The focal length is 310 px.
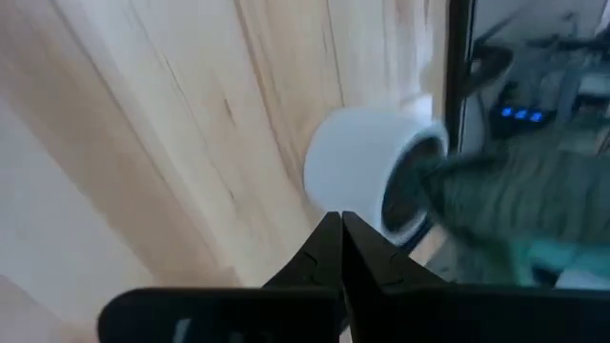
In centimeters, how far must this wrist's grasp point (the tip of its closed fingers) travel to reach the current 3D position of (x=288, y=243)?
17.9

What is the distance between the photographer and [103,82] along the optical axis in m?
0.145

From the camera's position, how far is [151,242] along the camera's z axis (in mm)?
188

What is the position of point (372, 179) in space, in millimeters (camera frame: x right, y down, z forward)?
(41, 4, 199)

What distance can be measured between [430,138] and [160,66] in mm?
181

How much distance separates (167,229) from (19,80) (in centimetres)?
10.4

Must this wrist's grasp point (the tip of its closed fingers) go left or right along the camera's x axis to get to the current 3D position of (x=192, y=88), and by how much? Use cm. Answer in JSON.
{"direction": "left", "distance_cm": 7.7}

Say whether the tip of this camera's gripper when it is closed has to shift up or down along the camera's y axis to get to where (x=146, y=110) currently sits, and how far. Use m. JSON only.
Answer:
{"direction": "up", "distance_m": 0.052}

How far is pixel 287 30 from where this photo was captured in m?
0.205

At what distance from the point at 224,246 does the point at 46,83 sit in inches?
5.66

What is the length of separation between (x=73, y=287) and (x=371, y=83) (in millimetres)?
265

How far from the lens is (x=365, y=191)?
202 mm

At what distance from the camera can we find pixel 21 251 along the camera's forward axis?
145 mm

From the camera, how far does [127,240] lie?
0.582ft

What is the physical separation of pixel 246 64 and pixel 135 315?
0.181 m

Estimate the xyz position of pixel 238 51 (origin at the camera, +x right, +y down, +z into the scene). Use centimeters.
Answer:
(-4.3, -7.4, 18.7)

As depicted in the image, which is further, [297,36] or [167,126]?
[297,36]

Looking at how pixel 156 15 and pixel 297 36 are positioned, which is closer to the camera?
pixel 156 15

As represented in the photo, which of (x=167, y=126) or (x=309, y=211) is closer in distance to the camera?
(x=167, y=126)

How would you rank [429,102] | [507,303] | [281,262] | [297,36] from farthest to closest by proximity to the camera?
[429,102], [281,262], [297,36], [507,303]

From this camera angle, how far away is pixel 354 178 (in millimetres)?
207

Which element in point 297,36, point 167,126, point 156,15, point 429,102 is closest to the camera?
point 156,15

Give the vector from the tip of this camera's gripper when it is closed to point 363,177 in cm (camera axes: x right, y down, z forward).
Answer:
(2.5, -1.6, 9.3)

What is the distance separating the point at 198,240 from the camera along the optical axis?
0.212 m

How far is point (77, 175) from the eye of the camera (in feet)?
0.492

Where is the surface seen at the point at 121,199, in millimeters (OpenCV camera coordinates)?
(-103, 14, 168)

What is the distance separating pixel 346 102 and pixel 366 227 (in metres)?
0.195
